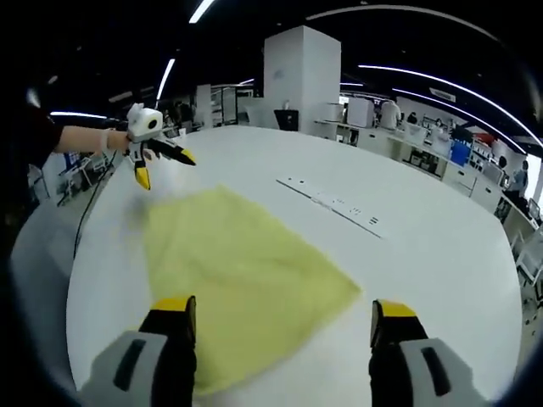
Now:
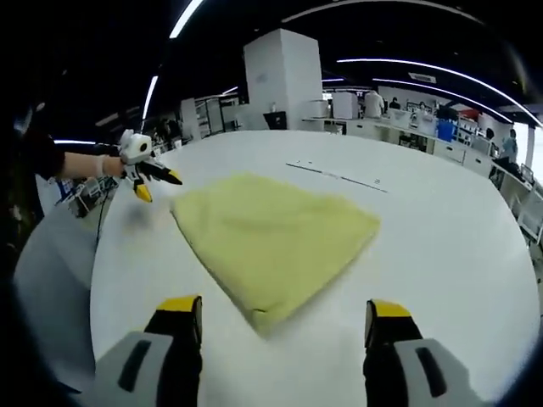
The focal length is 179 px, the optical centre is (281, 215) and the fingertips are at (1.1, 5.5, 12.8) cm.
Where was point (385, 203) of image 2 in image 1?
[375, 254]
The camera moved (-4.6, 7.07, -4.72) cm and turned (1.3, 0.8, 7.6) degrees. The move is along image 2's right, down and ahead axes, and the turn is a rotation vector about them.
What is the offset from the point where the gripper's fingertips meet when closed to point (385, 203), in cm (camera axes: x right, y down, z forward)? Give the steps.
In image 1: (375, 254)
Lens distortion: too large to triangulate
Depth ≈ 28.4 cm
Right of the camera ≈ 18.9 cm
Down from the camera ≈ -2.1 cm
From the fingertips = (right, down, depth) - fingertips = (18.9, -2.1, 28.4) - (1.1, 5.5, 12.8) = (17.8, -7.6, 15.6) cm
Between the fingers? no
